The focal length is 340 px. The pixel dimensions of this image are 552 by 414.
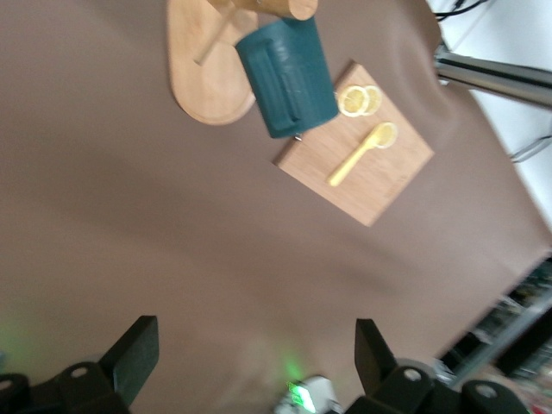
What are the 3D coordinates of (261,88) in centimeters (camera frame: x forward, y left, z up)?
(29.8, 1.5, 10.9)

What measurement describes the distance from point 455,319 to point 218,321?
1.111m

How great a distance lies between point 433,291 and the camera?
120.7 cm

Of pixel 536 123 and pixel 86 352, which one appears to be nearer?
pixel 86 352

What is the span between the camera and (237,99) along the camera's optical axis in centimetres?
55.3

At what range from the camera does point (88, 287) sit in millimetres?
636

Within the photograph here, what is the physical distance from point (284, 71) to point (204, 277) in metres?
0.549

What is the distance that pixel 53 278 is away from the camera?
59.6 cm

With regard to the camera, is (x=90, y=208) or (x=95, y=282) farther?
(x=95, y=282)

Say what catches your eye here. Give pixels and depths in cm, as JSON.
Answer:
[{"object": "cup", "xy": [287, 78], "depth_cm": 29.4}]

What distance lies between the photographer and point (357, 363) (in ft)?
0.485

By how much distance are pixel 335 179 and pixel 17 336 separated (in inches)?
27.36

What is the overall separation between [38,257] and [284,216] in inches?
18.16

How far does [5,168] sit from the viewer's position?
1.573ft

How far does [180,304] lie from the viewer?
751mm

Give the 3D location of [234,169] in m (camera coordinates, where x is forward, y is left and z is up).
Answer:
(0.628, 0.084, 0.077)

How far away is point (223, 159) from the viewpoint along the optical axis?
1.995 feet

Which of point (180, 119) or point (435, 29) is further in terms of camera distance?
point (435, 29)
